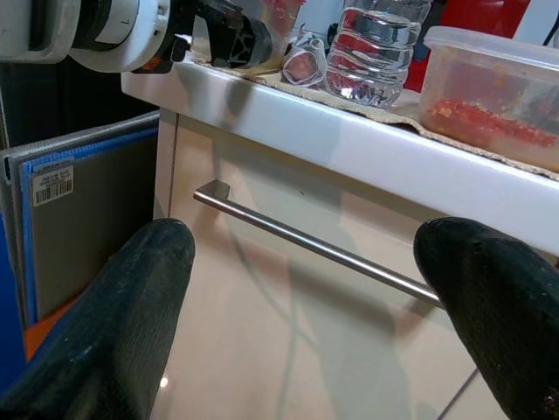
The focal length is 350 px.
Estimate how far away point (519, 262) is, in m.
0.068
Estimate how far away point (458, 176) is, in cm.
18.8
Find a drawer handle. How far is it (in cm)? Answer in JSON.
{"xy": [212, 194], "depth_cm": 25.4}
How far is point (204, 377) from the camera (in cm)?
37.4
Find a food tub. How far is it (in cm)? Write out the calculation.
Position in the image: (490, 95)
Edges: (482, 148), (506, 39)
Apparent size = sqrt((506 - 482)^2 + (148 - 39)^2) = 112 px
Real size ≈ 5.9 cm
Depth = focal length * real size / apparent size = 350 * 5.9 / 112 = 18.4 cm
